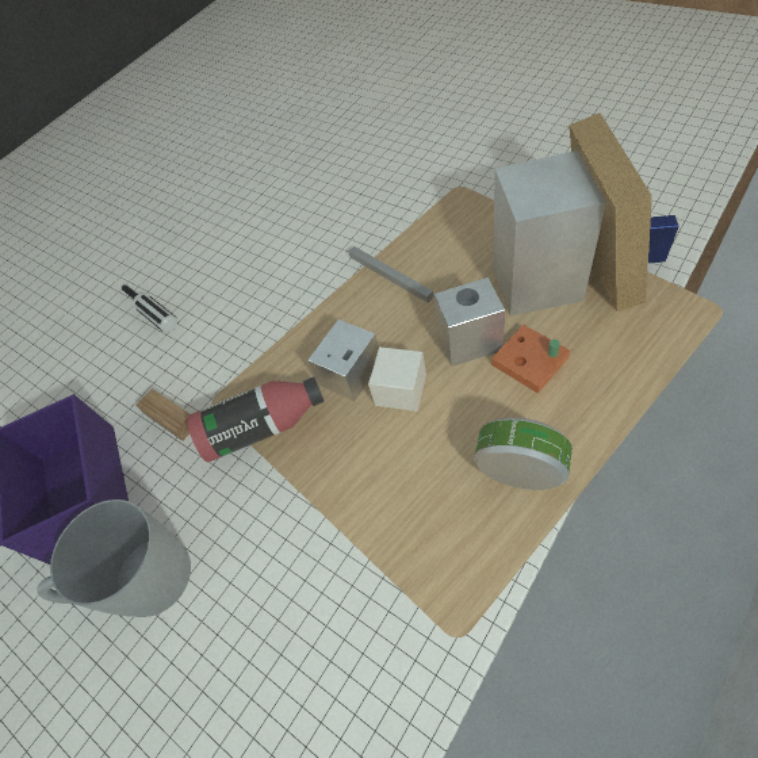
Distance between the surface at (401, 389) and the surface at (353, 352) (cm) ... 6.8
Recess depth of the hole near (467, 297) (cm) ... 2.0
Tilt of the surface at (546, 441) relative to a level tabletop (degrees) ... 26
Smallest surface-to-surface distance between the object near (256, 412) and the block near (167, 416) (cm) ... 1.3
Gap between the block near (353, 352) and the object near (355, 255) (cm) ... 9.7
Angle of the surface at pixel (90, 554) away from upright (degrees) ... 3
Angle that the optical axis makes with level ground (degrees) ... 56
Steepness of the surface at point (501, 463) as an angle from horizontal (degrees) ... 90
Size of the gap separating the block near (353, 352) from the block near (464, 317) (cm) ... 7.2
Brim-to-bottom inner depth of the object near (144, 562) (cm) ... 9.1
